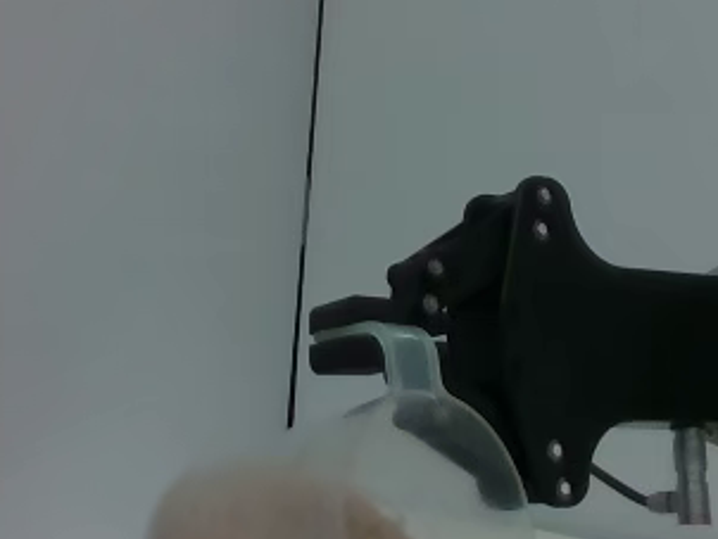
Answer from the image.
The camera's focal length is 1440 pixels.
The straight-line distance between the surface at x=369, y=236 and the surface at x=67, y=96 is 0.287 m.
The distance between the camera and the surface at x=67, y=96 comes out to 0.682 m.
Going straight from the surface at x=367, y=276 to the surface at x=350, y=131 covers 0.093 m.
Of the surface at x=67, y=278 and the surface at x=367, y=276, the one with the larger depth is the surface at x=367, y=276.
